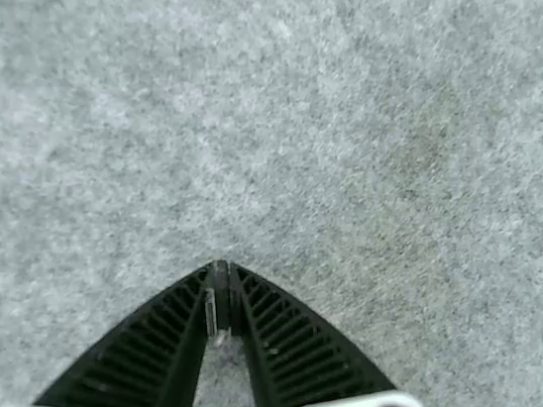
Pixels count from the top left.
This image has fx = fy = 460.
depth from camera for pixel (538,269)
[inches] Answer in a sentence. Pixel (538,269) is at a depth of 6.5 in.
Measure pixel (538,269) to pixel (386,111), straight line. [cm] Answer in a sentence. Pixel (386,111) lies at a distance from pixel (538,269) of about 8.2 cm.
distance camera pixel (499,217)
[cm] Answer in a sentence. Pixel (499,217) sits 15.6 cm from the camera.
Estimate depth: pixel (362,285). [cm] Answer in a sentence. In this image, the depth of pixel (362,285) is roughly 14.4 cm.
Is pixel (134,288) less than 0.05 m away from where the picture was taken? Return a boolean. false
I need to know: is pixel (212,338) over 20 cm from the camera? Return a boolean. false
